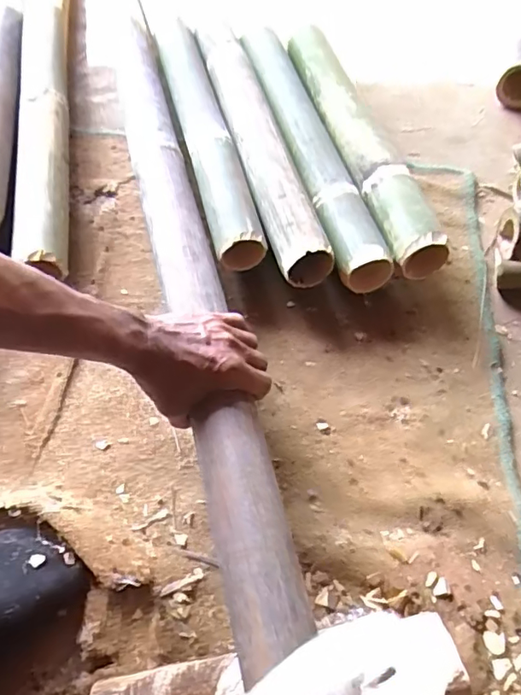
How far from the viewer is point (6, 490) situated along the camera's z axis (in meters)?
0.550

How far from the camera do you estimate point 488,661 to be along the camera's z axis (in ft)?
1.603

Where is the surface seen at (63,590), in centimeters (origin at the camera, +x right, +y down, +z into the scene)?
(-17.7, 21.9, 49.1)

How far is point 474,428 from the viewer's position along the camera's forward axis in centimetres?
61.0

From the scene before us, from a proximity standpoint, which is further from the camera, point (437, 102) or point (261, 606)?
point (437, 102)

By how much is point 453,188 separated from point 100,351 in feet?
1.955

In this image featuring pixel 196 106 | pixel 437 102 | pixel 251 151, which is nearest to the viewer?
pixel 251 151

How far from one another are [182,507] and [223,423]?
0.381 feet

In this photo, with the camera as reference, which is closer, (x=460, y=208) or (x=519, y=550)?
(x=519, y=550)

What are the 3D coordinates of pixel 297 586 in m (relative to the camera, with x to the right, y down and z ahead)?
(0.030, 0.193, 0.442)

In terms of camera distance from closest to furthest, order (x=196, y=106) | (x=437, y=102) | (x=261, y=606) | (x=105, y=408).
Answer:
(x=261, y=606) → (x=105, y=408) → (x=196, y=106) → (x=437, y=102)

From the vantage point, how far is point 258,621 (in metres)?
0.413

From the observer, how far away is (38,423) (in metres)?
0.596

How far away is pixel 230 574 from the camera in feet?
1.450

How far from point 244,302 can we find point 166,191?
0.168 metres

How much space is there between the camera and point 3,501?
0.537 meters

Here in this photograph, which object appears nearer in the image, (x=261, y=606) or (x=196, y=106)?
(x=261, y=606)

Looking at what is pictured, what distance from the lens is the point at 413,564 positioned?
52.4 centimetres

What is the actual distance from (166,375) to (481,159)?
25.41 inches

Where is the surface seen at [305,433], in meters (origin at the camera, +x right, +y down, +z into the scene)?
(0.050, 0.095, 0.602)

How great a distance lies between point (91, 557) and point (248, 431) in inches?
7.34

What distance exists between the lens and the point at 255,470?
485 mm

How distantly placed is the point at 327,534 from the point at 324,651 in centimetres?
13.6
